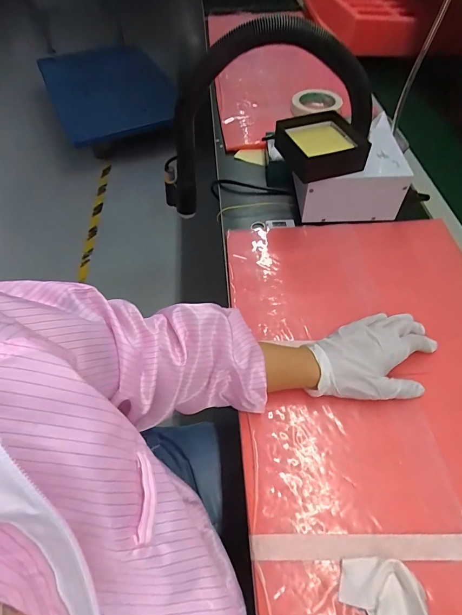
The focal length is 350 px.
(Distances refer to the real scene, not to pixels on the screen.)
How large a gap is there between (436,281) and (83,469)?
0.52 m

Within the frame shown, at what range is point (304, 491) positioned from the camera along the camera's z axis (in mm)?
345

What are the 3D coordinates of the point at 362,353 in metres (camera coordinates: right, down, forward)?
(0.143, 0.050, 0.383)

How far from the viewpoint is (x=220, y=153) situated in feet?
2.53

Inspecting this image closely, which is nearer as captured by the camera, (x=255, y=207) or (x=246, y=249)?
(x=246, y=249)

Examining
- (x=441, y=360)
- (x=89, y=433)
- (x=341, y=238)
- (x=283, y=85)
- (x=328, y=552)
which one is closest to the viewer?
(x=89, y=433)

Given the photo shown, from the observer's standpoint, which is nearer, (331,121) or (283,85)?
(331,121)

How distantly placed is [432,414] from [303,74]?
2.477 ft

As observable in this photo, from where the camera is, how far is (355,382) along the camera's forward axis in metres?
0.37

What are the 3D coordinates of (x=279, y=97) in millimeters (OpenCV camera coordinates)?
(113, -488, 817)

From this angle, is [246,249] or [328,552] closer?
[328,552]

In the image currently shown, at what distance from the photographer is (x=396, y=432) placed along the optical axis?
14.91 inches

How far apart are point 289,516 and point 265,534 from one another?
27mm

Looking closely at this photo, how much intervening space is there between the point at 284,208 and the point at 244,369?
0.38 metres

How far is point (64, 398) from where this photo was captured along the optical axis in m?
0.16

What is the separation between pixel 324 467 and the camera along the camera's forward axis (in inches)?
14.03

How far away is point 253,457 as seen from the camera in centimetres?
36.6

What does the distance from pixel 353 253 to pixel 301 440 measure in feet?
1.03

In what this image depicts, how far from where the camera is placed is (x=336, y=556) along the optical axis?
1.026 feet

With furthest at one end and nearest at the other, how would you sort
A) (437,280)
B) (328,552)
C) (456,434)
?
(437,280) > (456,434) > (328,552)

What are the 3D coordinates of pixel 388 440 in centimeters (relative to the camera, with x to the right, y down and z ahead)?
(16.8, 14.2, 37.4)

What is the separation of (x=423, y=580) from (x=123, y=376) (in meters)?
0.31

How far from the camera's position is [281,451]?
36.8 centimetres
